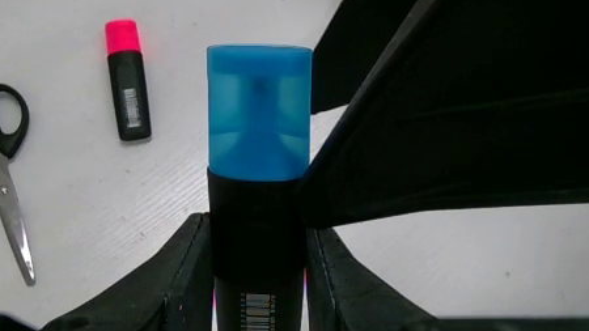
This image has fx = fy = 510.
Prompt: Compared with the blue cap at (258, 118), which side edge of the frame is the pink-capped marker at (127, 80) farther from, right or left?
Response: Right.

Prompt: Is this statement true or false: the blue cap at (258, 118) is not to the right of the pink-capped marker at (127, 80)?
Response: False.

